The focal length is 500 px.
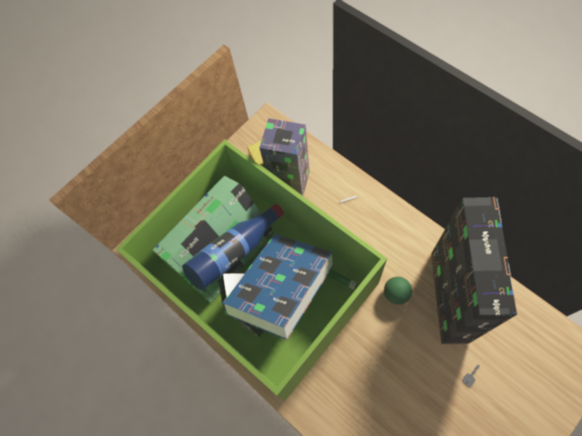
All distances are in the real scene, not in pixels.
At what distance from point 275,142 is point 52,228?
145.9 cm

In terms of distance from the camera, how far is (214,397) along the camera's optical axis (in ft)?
5.714

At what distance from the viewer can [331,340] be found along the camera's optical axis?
3.156ft

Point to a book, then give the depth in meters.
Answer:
[278, 285], 0.895 meters

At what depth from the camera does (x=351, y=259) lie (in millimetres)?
1012

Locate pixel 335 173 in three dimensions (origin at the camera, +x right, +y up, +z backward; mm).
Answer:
(101, 103, -1143)

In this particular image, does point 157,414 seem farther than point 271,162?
Yes

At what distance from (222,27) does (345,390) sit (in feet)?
6.408

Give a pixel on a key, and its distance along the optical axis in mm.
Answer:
(470,377), 949 mm

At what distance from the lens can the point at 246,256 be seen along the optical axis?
3.416 feet

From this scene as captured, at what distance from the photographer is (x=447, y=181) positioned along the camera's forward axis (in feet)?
4.759

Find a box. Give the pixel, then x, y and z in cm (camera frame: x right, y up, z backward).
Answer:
[472,273], at (27.6, -8.5, -75.6)

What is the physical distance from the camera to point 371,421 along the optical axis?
3.069ft

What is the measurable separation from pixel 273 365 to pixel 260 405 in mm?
820

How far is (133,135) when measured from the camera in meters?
1.105

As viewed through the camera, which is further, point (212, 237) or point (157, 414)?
point (157, 414)

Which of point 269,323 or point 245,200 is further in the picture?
point 245,200

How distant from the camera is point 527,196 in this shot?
1240 mm

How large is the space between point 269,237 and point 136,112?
1.421 m

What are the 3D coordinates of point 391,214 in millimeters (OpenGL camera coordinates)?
(220, 9, -1094)
